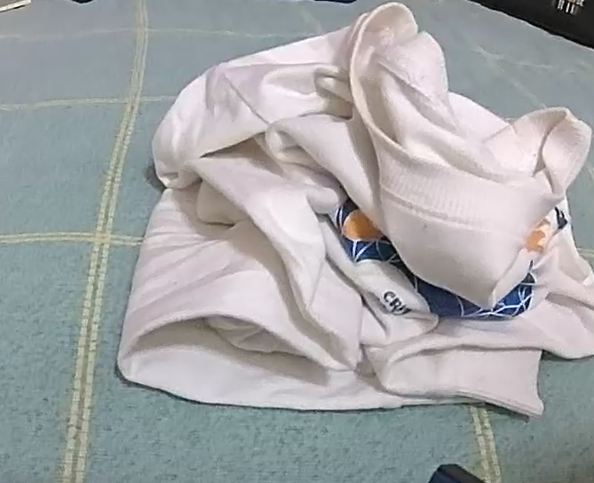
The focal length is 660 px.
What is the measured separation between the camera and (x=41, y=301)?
0.268 metres

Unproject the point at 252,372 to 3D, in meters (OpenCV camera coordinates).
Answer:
(-0.017, 0.049, 0.247)

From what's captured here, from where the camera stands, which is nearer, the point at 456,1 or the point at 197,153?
the point at 197,153

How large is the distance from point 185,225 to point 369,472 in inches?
5.44

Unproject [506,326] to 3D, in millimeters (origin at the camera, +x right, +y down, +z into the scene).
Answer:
(91, 34, 274)

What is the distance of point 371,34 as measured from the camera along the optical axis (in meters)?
0.278

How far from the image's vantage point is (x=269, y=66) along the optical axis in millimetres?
290

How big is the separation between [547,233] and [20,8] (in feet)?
1.784

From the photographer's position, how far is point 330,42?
11.88 inches

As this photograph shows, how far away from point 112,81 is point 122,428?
0.975 feet

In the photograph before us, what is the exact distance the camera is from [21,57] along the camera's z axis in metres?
0.480

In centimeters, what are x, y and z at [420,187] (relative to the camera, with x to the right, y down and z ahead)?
(4.4, -1.9, 23.1)

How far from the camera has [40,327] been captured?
257mm

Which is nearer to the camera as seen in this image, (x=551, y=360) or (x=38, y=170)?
(x=551, y=360)

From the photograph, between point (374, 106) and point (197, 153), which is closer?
point (374, 106)

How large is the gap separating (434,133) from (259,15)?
419 millimetres

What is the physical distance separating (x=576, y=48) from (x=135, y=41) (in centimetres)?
49.9

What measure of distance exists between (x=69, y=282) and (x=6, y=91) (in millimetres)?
219

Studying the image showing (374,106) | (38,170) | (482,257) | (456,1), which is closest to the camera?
(482,257)

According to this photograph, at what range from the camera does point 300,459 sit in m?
0.230

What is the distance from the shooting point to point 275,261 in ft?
0.793

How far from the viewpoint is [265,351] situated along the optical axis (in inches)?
9.90

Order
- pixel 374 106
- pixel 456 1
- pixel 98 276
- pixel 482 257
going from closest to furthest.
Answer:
pixel 482 257 < pixel 374 106 < pixel 98 276 < pixel 456 1
